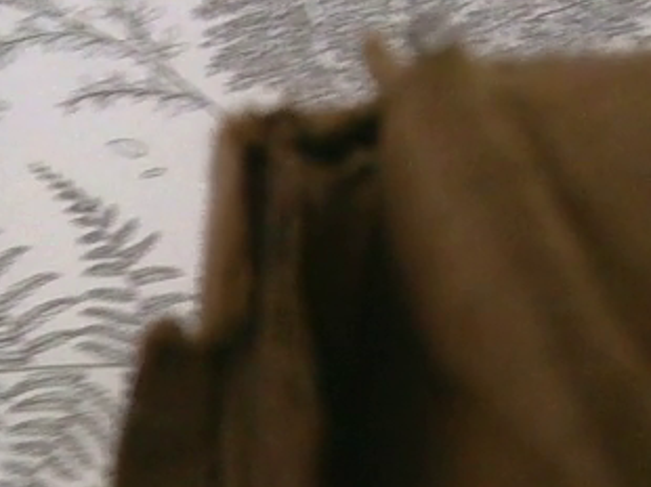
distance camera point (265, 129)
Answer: ~205 millimeters.
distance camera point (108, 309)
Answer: ~182 millimeters.
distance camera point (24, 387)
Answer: ~173 millimeters.
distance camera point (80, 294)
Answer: ~182 millimeters.
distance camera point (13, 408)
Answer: ~171 millimeters.
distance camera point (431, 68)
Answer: ~215 millimeters.
